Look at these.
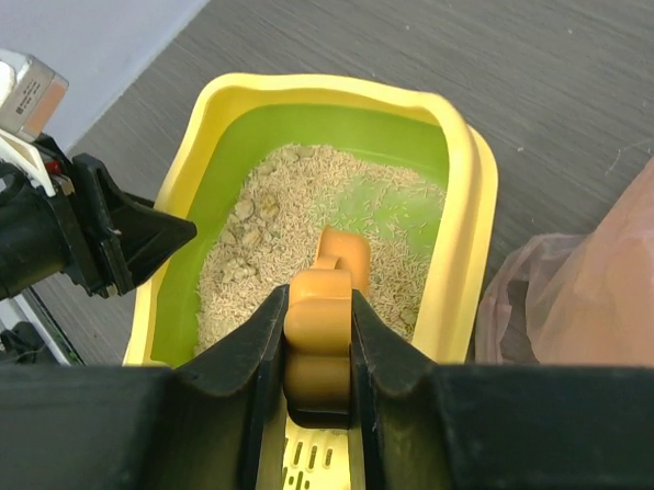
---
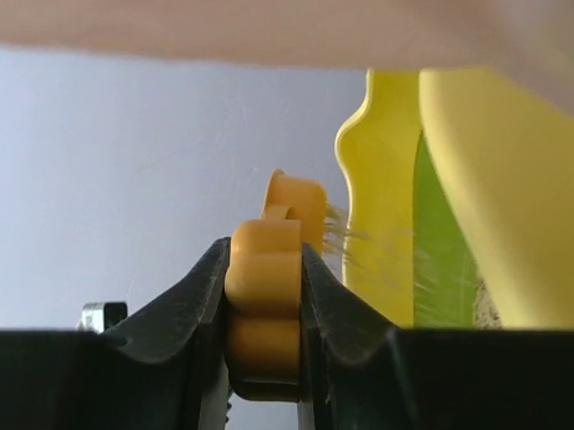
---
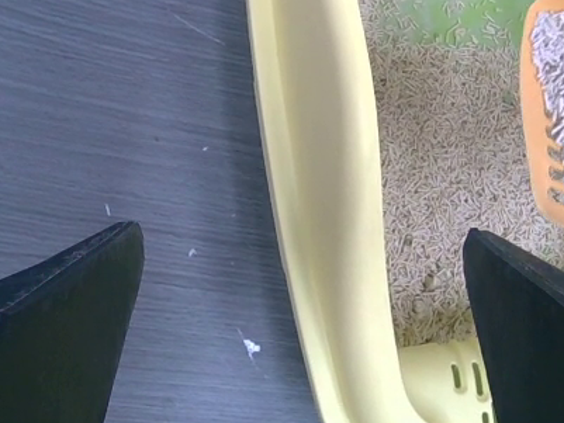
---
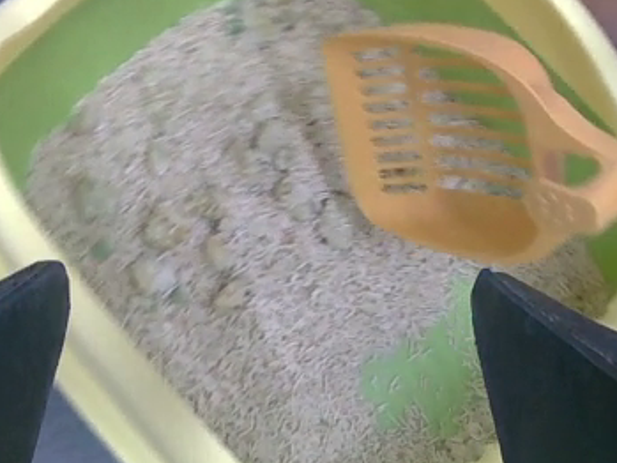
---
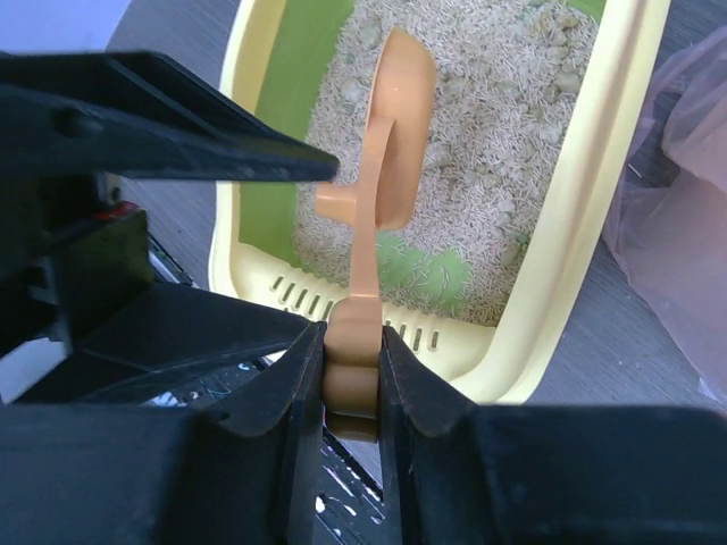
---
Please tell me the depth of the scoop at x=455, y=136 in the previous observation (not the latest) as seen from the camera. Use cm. 29.9cm
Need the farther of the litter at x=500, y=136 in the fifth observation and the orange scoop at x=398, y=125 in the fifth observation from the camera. the litter
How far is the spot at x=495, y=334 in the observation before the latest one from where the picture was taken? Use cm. 13.4cm
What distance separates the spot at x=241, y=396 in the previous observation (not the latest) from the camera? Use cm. 35.8cm
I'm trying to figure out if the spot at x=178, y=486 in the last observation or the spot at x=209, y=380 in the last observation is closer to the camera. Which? the spot at x=178, y=486 in the last observation
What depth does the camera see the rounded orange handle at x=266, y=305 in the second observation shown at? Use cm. 10.4cm
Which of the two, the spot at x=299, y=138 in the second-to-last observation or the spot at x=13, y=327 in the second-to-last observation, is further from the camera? the spot at x=299, y=138 in the second-to-last observation
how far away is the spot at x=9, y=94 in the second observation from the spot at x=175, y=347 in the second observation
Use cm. 83.4cm
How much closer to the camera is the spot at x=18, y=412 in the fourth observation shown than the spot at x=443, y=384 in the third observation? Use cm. 16.1cm
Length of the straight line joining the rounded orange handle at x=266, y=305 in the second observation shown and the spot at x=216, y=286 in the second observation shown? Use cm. 1.2cm
